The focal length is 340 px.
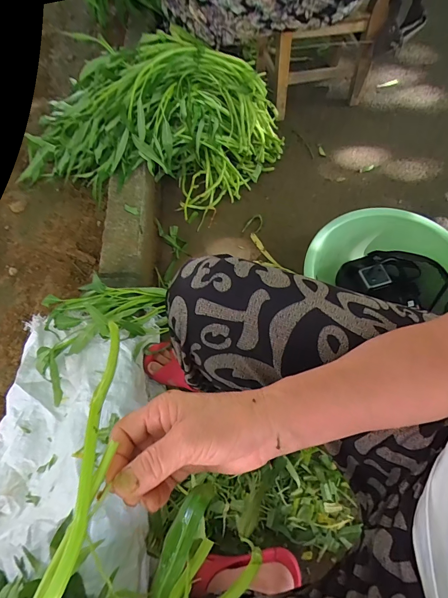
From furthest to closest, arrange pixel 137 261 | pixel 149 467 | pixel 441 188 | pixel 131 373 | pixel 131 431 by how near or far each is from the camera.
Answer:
pixel 441 188
pixel 137 261
pixel 131 373
pixel 131 431
pixel 149 467

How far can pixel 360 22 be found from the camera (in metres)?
1.409

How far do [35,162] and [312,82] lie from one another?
1.110 meters

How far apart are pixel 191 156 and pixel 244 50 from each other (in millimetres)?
1019

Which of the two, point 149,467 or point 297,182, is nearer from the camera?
point 149,467

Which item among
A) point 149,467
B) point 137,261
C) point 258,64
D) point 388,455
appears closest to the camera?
point 149,467

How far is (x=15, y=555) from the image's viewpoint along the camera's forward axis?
0.573 meters

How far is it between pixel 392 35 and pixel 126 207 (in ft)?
4.694

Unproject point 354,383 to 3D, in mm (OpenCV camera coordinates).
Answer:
(103, 67, 271)

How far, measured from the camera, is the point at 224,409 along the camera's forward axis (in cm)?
24.8

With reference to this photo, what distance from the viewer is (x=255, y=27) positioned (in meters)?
1.011

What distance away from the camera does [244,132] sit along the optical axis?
1.051 meters

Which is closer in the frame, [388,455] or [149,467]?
[149,467]

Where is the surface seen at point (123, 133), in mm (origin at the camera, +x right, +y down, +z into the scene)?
(-258, -424, 879)

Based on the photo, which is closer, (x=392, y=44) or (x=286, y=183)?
(x=286, y=183)

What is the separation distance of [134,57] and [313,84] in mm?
844

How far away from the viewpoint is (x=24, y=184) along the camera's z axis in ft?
3.606

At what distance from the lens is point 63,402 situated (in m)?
0.710

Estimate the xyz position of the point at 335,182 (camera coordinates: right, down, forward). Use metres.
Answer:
(0.374, -0.390, 1.148)

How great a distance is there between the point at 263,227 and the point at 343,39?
1.181 meters

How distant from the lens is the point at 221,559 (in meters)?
0.605

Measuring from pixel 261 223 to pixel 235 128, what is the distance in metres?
0.300

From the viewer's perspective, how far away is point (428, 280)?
0.810 meters
